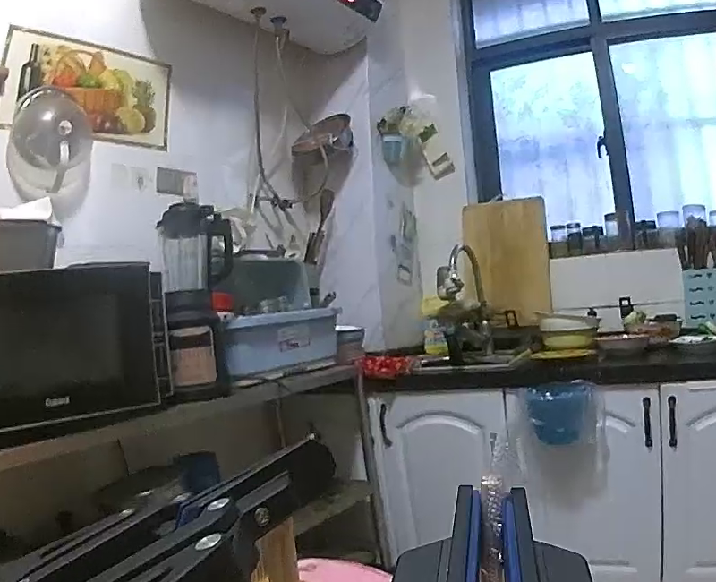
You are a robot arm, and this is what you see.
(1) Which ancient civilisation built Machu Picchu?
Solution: The Inca
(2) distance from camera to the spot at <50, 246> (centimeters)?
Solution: 93 centimetres
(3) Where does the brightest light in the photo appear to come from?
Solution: The brightest light comes in through the window at the upper right.
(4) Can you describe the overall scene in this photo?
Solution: This is a home kitchen with a sink and cabinets along one side and a shelf holding a microwave and a blender on the other. Bowls and a cutting board sit on the counter near a window, and a fruit picture hangs on the wall. Parts of a gripper are visible at the bottom.
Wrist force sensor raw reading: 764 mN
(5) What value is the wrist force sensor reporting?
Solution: The wrist force sensor is reporting 764 mN.
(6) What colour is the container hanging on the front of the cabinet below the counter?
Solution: The hanging container is blue.
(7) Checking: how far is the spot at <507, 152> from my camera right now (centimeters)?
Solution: 214 centimetres
